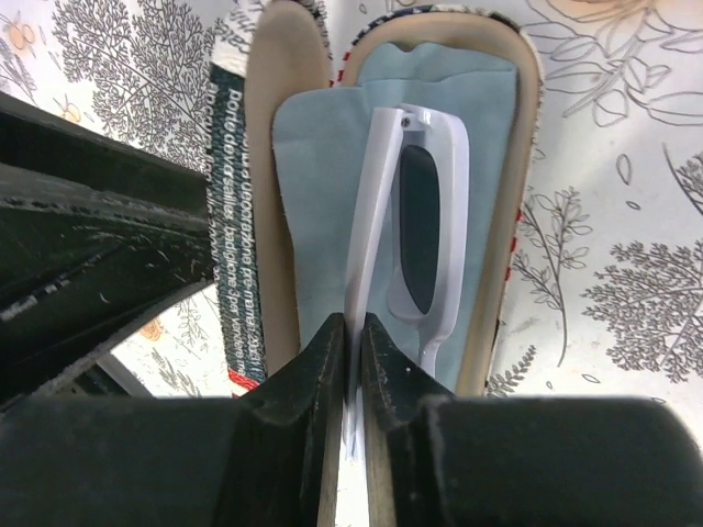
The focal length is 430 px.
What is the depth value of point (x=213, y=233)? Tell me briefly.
Looking through the camera, point (x=213, y=233) is about 0.118 m away.

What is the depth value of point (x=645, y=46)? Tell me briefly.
Looking through the camera, point (x=645, y=46) is about 0.111 m away.

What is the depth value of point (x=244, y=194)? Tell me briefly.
Looking through the camera, point (x=244, y=194) is about 0.106 m away.

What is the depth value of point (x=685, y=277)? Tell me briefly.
Looking through the camera, point (x=685, y=277) is about 0.128 m away.

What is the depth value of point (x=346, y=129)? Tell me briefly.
Looking through the camera, point (x=346, y=129) is about 0.110 m away.

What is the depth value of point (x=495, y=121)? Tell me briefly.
Looking through the camera, point (x=495, y=121) is about 0.113 m away.

